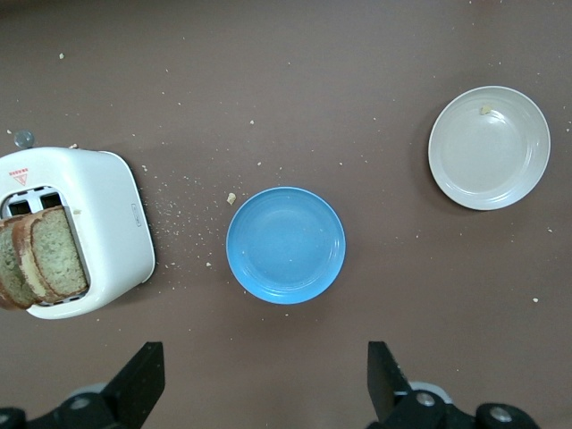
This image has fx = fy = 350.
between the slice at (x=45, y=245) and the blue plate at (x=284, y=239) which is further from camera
The blue plate, it's more distant.

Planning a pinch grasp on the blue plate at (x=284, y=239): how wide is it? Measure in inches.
Somewhere near 7.7 in.

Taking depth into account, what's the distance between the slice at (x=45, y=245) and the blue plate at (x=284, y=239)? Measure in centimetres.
My estimate is 33.6 cm.

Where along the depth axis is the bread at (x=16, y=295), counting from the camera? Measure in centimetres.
Its depth is about 39.0 cm.

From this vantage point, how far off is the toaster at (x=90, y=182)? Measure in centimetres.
The depth is 45.0 cm.

